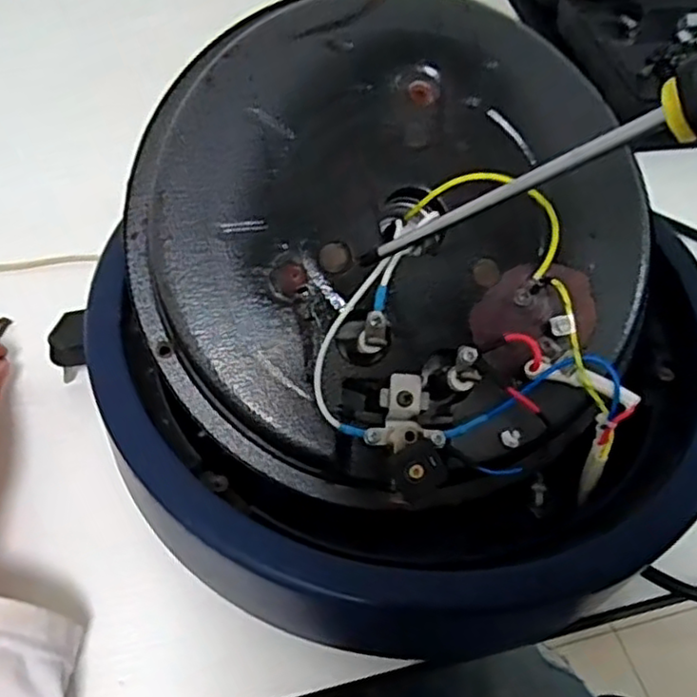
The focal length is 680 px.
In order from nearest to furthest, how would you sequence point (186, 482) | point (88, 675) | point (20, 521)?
1. point (186, 482)
2. point (88, 675)
3. point (20, 521)

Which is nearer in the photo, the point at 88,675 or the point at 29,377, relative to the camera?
the point at 88,675

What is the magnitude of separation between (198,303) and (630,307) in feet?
0.68

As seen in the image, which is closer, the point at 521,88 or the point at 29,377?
the point at 521,88

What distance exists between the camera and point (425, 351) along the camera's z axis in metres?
0.31

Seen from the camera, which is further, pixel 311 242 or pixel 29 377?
pixel 29 377

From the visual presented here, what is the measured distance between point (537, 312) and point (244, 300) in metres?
0.14

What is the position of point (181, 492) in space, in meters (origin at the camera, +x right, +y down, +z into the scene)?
(-0.066, 0.057, 0.259)

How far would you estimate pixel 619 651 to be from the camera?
103.5cm

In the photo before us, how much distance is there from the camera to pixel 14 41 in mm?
640

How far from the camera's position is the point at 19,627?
0.26m

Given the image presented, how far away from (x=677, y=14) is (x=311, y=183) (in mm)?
512

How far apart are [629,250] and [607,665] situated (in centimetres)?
91.0

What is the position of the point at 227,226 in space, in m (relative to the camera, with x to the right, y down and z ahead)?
(-0.055, -0.054, 0.309)

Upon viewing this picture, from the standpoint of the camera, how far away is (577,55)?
24.86 inches

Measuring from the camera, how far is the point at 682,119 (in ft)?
0.62

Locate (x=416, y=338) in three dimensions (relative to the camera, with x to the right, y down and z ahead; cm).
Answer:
(3.0, -0.3, 31.5)

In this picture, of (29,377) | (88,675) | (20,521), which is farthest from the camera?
(29,377)

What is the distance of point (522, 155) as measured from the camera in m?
0.34

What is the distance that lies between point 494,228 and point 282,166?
104 mm

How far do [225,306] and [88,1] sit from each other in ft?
1.70

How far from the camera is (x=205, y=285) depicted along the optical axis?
30.4cm

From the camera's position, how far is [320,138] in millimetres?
325
